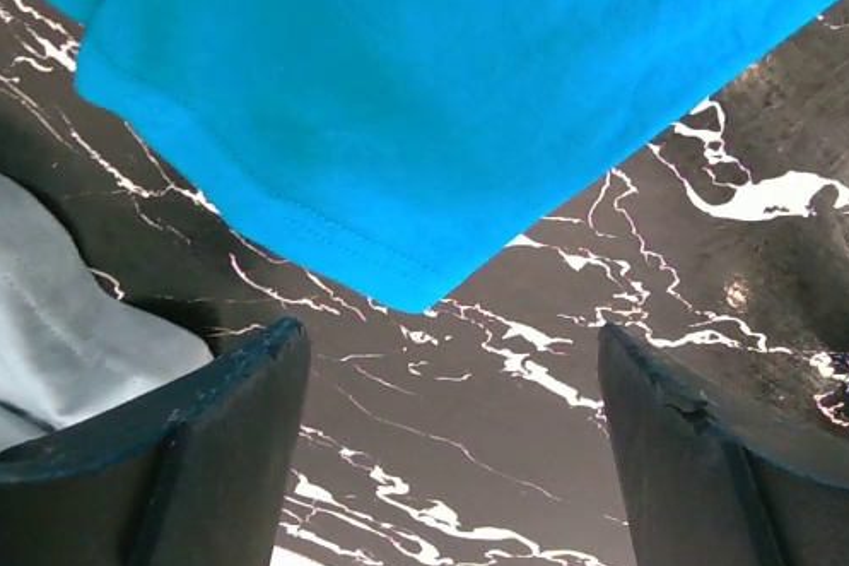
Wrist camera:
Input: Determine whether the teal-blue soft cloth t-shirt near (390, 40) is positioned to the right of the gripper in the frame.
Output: No.
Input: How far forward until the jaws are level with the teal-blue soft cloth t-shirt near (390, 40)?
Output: 5.0 cm along the approach axis.
